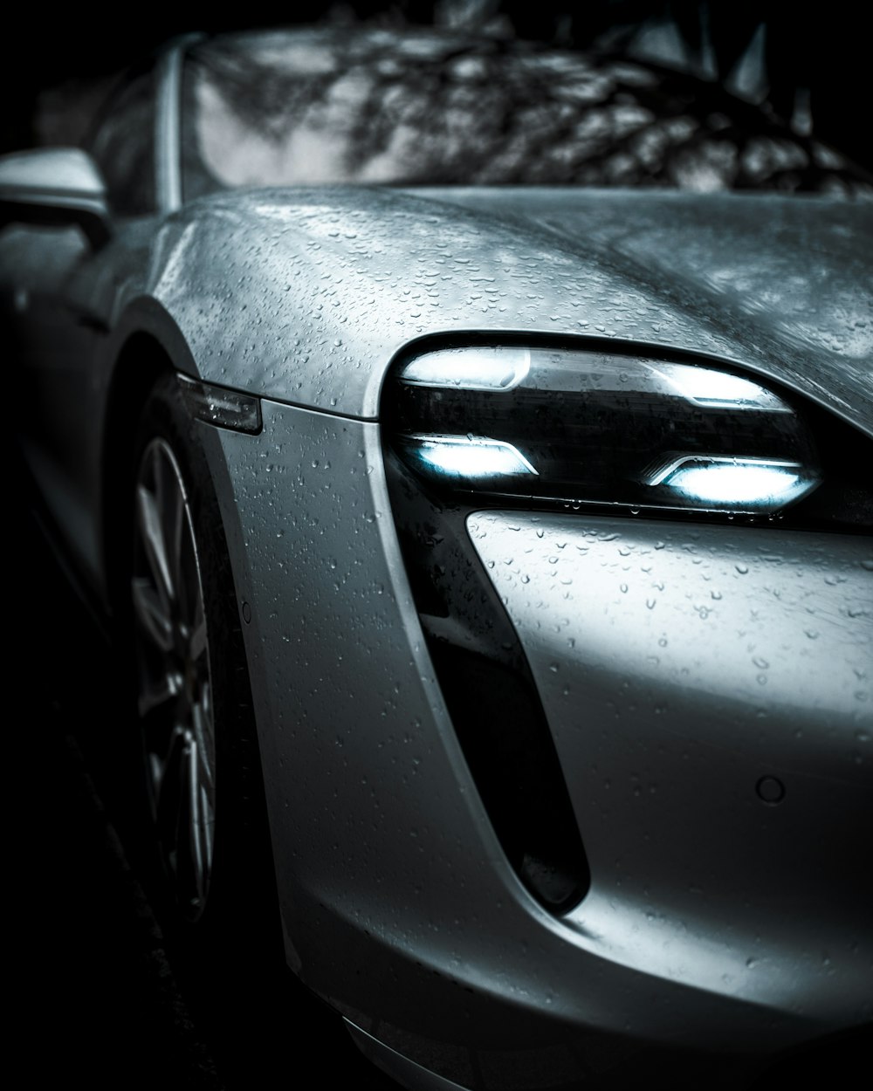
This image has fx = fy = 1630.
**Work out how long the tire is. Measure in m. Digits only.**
0.65

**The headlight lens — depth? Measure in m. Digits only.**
1.40

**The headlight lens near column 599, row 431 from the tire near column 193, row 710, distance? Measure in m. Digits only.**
0.63

